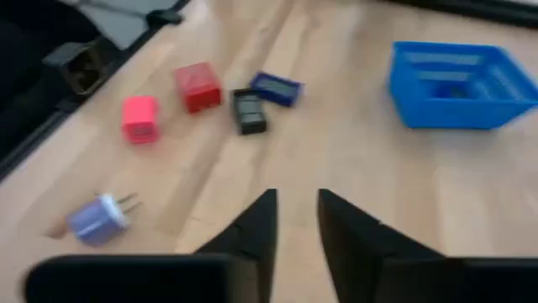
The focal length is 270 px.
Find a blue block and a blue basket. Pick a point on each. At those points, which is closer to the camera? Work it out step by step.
Blue block: at (279, 89), depth ≈ 34.4 cm
Blue basket: at (462, 87), depth ≈ 39.1 cm
Depths: 34.4 < 39.1
Answer: blue block
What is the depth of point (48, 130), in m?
0.295
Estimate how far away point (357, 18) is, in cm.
49.7
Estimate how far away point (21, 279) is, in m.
0.210
